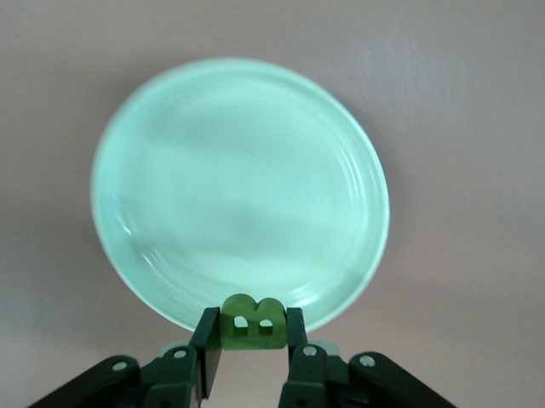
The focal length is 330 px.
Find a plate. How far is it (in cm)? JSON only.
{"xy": [239, 183], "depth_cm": 23.3}
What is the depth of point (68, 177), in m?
0.246
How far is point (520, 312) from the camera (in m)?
0.248
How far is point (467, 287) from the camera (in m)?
0.246
